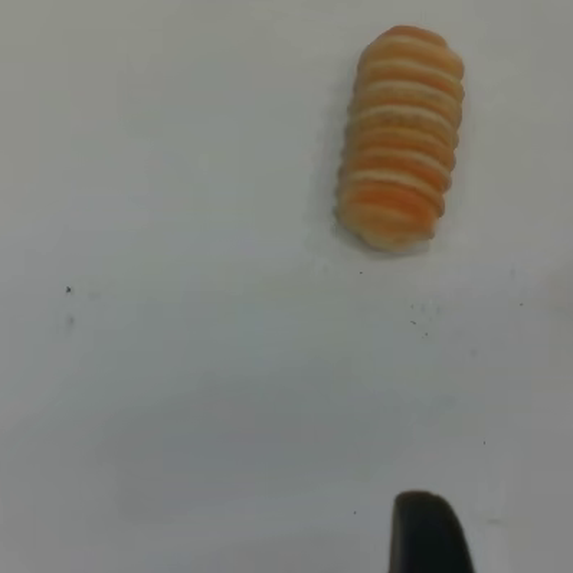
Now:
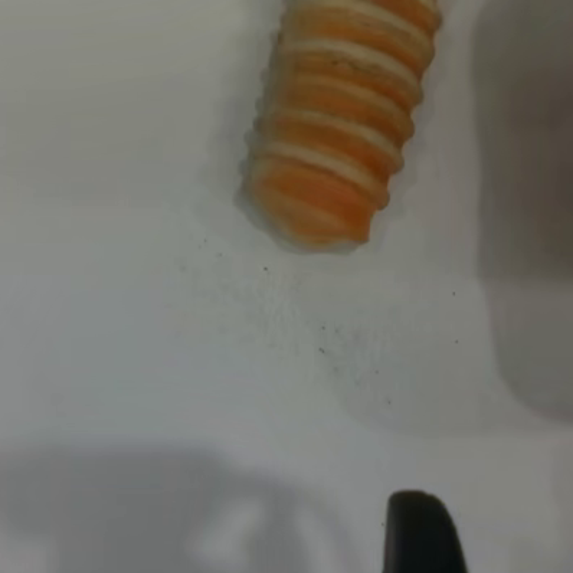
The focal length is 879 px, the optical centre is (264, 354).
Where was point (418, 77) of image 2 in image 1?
[452, 125]
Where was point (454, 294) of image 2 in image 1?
[512, 280]
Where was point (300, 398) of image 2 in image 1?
[404, 362]
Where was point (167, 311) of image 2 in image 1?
[297, 316]
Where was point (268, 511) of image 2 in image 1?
[392, 441]
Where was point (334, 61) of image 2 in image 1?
[387, 118]
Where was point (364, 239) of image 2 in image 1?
[431, 234]
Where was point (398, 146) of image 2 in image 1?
[444, 167]
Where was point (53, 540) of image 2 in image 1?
[233, 473]
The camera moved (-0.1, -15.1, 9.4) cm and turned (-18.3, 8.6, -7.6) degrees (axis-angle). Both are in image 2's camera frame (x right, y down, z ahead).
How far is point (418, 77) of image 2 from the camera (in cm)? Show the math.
In image 1: (452, 125)
Lens distortion: small
Corrected for the turn = (452, 125) rotated by (18.3, -8.6, 7.6) degrees = (386, -180)
Disparity in y = -180 − 77 = -257 px
Pixels from centre = -180 − 354 = -534 px
Depth = (focal length × move down − pixels from centre × move ahead) / disparity = (879 × (-15.1) − (-534) × 9.4) / (-257) = (-13272.9 − (-5019.6)) / (-257) = -8253.3 / (-257) = 32.1 cm
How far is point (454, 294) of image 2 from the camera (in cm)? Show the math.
In image 1: (512, 280)
Lens distortion: small
Corrected for the turn = (512, 280) rotated by (18.3, -8.6, 7.6) degrees = (414, 14)
Disparity in y = 14 − 294 = -280 px
Pixels from centre = 14 − 354 = -340 px
Depth = (focal length × move down − pixels from centre × move ahead) / disparity = (879 × (-15.1) − (-340) × 9.4) / (-280) = (-13272.9 − (-3196)) / (-280) = -10076.9 / (-280) = 36.0 cm
